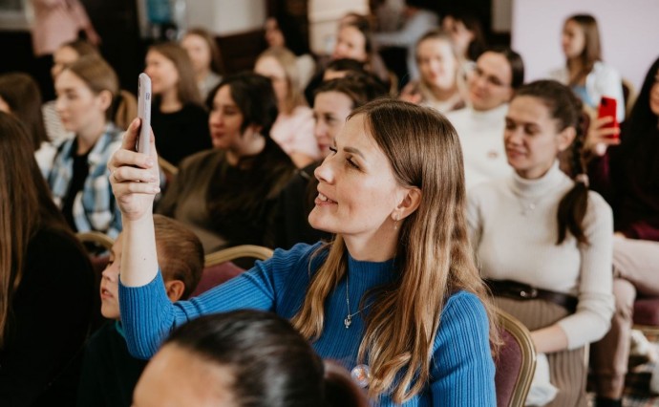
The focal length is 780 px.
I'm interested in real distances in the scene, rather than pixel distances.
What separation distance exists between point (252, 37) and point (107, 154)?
5002 millimetres

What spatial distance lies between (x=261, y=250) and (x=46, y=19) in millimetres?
4946

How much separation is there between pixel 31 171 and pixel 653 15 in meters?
4.29

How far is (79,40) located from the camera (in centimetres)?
479

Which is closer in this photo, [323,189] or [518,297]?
[323,189]

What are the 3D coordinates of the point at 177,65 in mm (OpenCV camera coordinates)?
(-833, -755, 4262)

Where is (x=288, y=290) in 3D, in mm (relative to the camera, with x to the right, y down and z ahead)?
(-78, 169, 1507)

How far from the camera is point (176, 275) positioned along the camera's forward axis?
1.71m

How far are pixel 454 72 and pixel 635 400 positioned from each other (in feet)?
6.53

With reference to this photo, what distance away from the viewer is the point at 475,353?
4.21 ft

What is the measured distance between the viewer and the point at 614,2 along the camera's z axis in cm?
508

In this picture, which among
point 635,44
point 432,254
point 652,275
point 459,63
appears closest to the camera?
point 432,254

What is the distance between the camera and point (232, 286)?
1.47 meters

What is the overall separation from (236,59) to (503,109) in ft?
15.1

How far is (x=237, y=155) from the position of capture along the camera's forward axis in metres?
2.87

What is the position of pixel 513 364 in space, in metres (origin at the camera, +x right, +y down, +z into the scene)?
(0.36, 0.31, 1.51)

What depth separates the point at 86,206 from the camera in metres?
2.87

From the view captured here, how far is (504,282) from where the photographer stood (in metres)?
2.22

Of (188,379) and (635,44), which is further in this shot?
(635,44)

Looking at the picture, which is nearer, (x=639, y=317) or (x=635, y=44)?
(x=639, y=317)

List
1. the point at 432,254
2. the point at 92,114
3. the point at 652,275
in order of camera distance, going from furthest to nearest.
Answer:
the point at 92,114
the point at 652,275
the point at 432,254

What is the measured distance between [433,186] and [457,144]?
9cm

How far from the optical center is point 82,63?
3.23m
